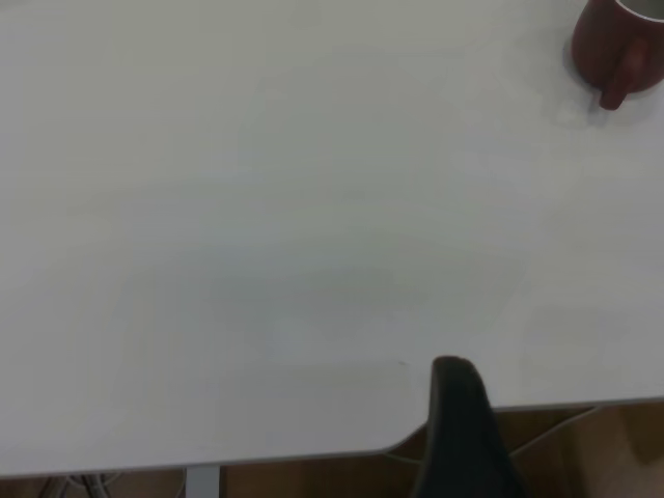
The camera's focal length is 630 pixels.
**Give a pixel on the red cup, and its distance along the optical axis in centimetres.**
(617, 47), 52 centimeters

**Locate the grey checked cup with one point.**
I'd need a view that shows the grey checked cup, and this one doesn't.

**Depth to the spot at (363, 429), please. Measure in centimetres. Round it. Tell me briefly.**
The spot at (363, 429) sits 45 centimeters from the camera.

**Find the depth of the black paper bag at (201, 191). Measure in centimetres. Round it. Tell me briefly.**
This photo doesn't show any black paper bag.

